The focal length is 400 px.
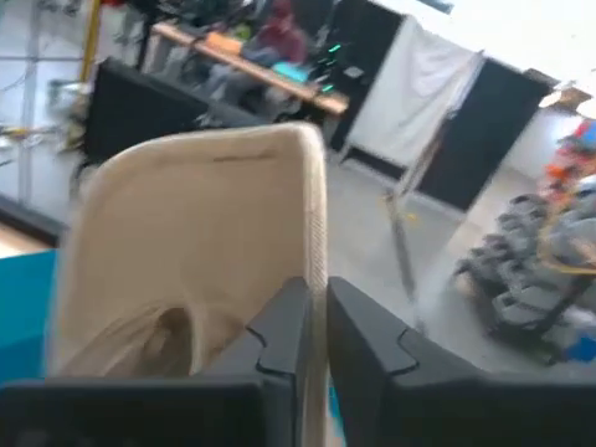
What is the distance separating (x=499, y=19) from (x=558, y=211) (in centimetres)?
218.0

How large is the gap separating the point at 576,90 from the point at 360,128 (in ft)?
6.111

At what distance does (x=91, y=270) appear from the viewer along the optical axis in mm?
144

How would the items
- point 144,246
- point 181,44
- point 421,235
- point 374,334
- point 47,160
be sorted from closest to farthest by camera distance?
point 374,334 → point 144,246 → point 47,160 → point 181,44 → point 421,235

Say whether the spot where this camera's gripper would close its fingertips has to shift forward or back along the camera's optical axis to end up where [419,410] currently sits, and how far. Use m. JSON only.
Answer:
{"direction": "back", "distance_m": 0.055}

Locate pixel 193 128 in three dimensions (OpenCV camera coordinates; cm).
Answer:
(-57.3, -51.8, 215.2)

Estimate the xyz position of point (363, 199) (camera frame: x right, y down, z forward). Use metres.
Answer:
(0.583, -0.219, 3.643)

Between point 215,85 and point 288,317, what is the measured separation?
303.7cm

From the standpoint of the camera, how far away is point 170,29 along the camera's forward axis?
7.757ft

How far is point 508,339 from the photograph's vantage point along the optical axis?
226.5 cm

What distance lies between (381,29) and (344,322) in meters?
4.159

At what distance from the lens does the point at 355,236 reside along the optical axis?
9.437ft

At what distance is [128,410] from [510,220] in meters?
2.978

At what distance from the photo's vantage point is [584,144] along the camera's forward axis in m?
2.380

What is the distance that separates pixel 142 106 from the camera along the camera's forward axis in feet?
6.657

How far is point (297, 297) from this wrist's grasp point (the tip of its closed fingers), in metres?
0.022

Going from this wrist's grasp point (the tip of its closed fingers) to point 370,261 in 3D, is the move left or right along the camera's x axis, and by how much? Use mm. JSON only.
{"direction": "right", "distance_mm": 461}

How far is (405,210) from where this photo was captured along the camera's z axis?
12.566ft

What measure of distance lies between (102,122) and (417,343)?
228.3 centimetres

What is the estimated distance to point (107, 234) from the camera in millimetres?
143

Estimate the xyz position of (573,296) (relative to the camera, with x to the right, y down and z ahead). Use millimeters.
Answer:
(1346, 356, 2006)

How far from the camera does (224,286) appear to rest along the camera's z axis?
0.439 ft

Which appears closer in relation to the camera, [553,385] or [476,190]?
[553,385]

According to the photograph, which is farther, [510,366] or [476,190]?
[476,190]

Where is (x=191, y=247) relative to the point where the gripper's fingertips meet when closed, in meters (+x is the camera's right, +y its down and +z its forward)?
(-0.042, -0.011, 0.028)

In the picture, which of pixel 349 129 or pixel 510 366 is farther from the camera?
pixel 349 129

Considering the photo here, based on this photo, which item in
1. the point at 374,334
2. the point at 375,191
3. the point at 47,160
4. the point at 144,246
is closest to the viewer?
the point at 374,334
